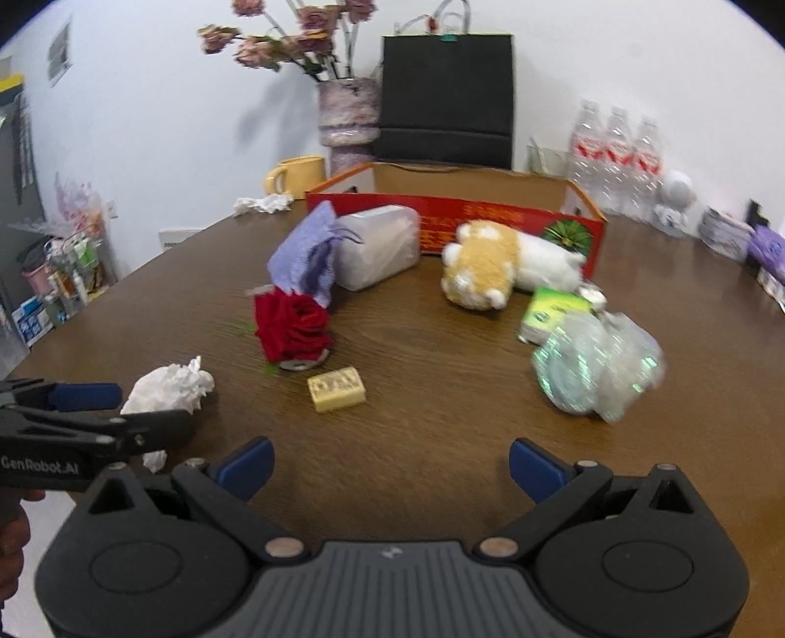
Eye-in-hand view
Query: What distance separates the small yellowish eraser from the camera? (Unit: centimeters) Tell me briefly.
Result: Looks like 21.5 centimeters.
Query: I'd like to know the width of the small yellowish eraser. (Unit: centimeters) Tell me briefly.
Result: Close to 3.1 centimeters.
Query: Distance of the green packet from the lens? (Unit: centimeters) Tell me briefly.
Result: The green packet sits about 26.6 centimeters away.
Query: Which would the camera see as farther away: the plush toy at [494, 257] or the white tissue at [276, 202]? Tell me briefly.
Result: The white tissue.
